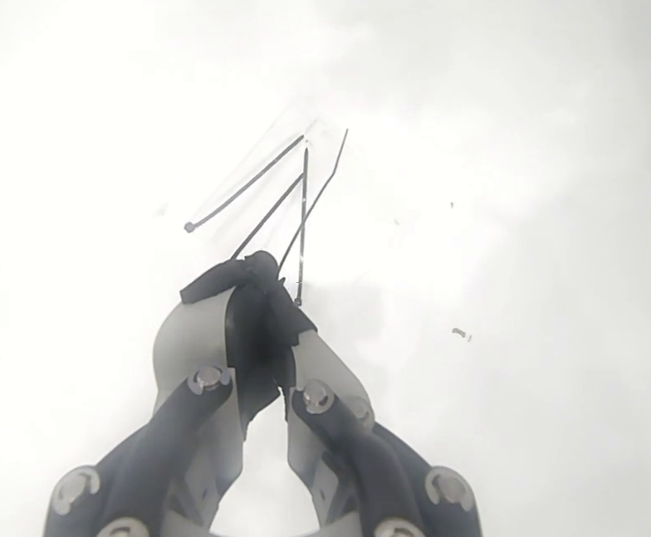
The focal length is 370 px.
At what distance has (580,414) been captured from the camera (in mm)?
234

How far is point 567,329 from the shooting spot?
0.238 m

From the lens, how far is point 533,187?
24.3 centimetres

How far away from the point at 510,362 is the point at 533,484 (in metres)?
0.073

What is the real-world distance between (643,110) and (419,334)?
0.562ft

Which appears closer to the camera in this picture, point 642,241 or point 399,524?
point 399,524

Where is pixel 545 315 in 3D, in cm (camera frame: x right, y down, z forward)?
(12.4, 3.0, 23.8)

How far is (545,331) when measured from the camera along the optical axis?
237 mm

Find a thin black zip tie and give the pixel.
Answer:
(302, 221)

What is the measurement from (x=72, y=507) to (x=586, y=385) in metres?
0.263

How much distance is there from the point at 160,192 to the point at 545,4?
0.839 ft

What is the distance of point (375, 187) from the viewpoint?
245mm

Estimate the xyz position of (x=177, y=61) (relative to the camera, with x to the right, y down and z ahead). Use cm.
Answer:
(-10.3, -14.0, 25.1)

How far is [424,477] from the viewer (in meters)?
0.077

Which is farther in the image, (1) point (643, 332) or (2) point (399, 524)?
(1) point (643, 332)

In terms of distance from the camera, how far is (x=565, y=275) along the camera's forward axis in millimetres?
240

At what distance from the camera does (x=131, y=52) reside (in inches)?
9.91
